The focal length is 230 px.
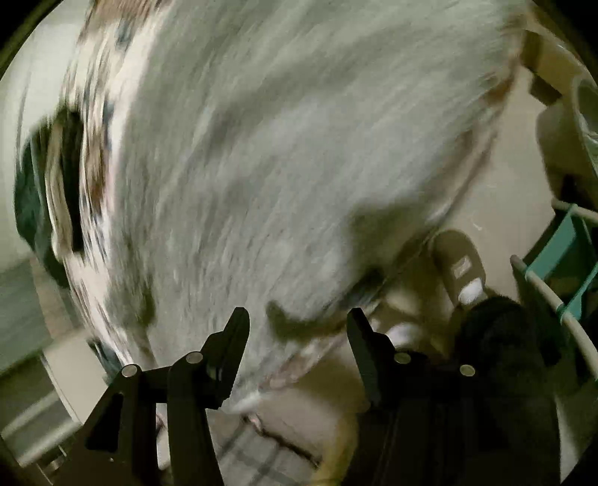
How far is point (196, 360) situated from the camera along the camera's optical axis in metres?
0.078

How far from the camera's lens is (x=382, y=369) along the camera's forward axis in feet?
0.238

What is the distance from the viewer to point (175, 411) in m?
0.052

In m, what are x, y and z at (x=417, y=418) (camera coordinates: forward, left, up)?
(0.048, -0.035, -0.049)

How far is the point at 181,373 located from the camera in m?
0.070

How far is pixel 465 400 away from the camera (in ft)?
0.165

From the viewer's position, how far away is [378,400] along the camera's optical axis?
0.063m

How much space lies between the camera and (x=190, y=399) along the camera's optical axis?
59 mm

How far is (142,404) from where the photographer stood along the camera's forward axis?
56 mm

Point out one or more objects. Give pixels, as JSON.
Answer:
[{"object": "teal rack", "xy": [556, 261]}]
